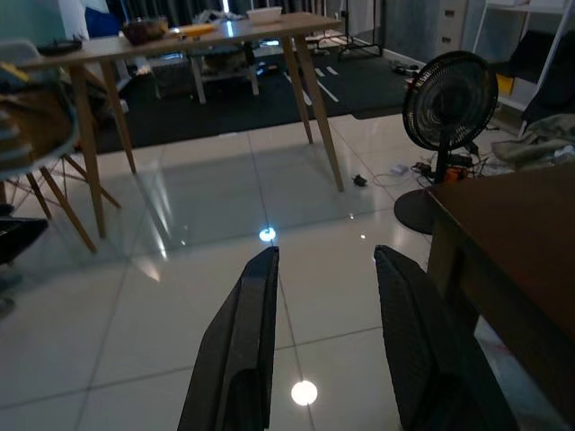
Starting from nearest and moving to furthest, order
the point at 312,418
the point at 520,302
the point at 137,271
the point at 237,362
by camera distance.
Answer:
the point at 237,362 → the point at 520,302 → the point at 312,418 → the point at 137,271

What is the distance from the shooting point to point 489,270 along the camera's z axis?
36.0 cm

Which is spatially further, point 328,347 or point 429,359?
point 328,347

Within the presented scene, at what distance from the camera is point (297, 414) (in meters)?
0.88

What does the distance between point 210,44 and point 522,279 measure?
120.6 cm

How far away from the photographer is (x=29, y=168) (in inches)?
48.93

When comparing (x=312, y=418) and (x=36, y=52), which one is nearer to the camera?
(x=312, y=418)

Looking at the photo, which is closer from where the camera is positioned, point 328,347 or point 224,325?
point 224,325

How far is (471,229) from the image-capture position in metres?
0.39

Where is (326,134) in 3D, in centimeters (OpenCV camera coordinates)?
(16.9, -33.9, 157.6)

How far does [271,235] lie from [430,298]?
4.571 feet

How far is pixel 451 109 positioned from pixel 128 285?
1.26m

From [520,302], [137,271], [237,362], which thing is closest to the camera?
[237,362]

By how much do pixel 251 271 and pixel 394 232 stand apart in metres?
1.38

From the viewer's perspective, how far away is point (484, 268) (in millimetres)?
366

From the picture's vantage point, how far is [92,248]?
1508 mm

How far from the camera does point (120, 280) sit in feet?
4.39

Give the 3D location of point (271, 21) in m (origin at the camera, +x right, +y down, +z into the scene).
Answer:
(-0.063, -0.789, 1.500)

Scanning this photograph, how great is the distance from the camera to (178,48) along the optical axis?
4.041ft

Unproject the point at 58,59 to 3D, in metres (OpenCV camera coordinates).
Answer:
(-0.758, -0.510, 1.214)

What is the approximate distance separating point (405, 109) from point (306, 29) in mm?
435

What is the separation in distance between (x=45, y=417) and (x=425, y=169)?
165.9 centimetres

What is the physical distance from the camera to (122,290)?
1.29 metres
